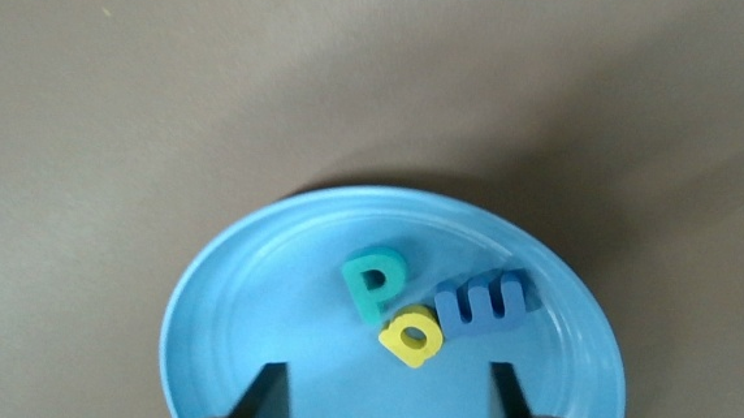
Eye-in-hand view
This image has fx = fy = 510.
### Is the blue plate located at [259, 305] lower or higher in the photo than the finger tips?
higher

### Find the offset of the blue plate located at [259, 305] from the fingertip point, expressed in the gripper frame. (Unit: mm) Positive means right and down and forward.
(-61, -8, 58)

